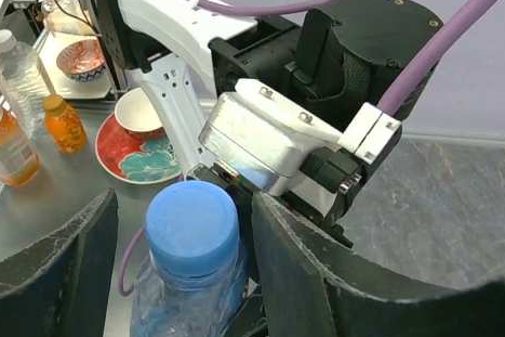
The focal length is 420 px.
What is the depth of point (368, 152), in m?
0.151
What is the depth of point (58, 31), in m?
0.987
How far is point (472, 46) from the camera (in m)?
0.691
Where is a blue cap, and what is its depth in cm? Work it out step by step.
Position in the image: (193, 221)
Edges: (187, 180), (196, 278)
Size in the image = √((196 - 187)² + (278 - 180)²) = 98 px
Actual size ≈ 3.3 cm
Distance = focal length × actual size / size in the image = 420 × 3.3 / 98 = 14.1 cm
